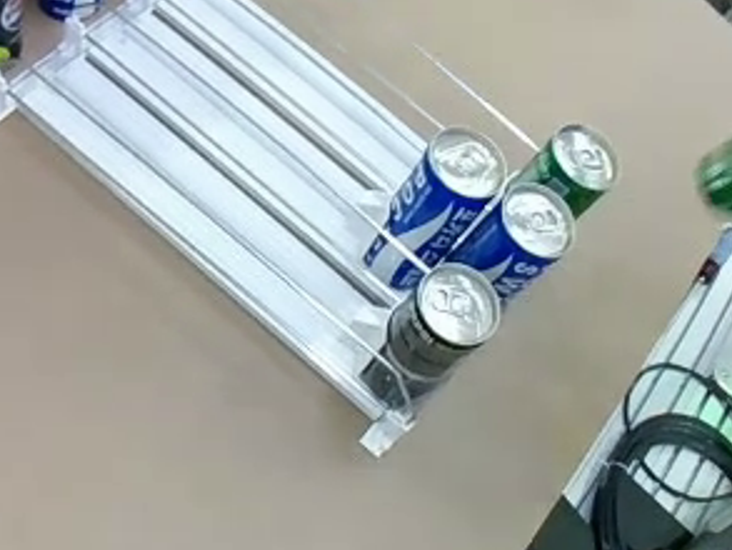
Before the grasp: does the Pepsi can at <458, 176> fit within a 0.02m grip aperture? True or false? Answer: False
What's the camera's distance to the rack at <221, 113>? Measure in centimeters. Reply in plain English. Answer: The estimated depth of the rack at <221, 113> from the camera is 65.8cm.
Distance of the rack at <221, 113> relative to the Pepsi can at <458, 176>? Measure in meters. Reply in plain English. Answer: distance from the Pepsi can at <458, 176> to the rack at <221, 113> is roughly 0.218m
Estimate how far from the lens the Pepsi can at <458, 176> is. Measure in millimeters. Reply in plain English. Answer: The depth of the Pepsi can at <458, 176> is 529mm.
